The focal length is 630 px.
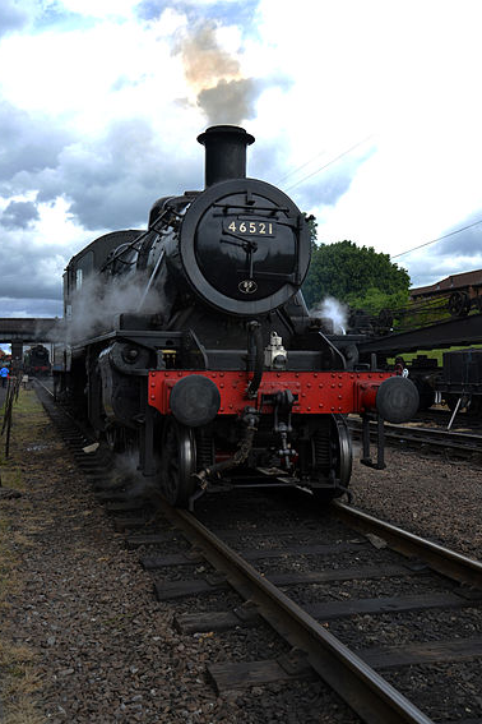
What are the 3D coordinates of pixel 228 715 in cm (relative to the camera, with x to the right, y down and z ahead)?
(-5, 148, 265)

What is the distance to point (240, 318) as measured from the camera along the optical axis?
6.17 metres

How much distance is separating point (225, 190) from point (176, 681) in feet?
13.9

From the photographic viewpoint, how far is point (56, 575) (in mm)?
4389

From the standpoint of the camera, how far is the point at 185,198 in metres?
6.78

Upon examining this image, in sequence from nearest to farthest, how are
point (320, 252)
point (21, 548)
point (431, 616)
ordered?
point (431, 616) < point (21, 548) < point (320, 252)

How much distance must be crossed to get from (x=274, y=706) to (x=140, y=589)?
5.20ft

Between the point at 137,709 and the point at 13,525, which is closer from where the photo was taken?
the point at 137,709

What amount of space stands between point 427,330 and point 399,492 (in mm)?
9514

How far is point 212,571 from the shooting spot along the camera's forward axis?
4.34 metres

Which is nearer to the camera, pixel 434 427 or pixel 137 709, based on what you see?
pixel 137 709

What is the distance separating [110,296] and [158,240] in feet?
5.56

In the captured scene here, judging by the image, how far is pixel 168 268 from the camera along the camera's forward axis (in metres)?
6.24

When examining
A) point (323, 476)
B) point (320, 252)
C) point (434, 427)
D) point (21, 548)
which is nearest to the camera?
point (21, 548)

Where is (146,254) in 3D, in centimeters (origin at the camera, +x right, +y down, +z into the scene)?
(-111, -126, 737)

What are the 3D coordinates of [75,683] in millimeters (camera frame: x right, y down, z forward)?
(-772, 1502, 2940)

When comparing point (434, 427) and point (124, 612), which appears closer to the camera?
point (124, 612)

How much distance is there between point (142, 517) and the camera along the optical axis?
5797 mm

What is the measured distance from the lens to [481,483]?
25.2ft

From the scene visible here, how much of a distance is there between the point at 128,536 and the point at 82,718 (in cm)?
249

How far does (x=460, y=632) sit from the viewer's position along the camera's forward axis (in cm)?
342

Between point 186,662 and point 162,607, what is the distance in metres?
0.74

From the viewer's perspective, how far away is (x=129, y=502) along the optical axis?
6362 millimetres
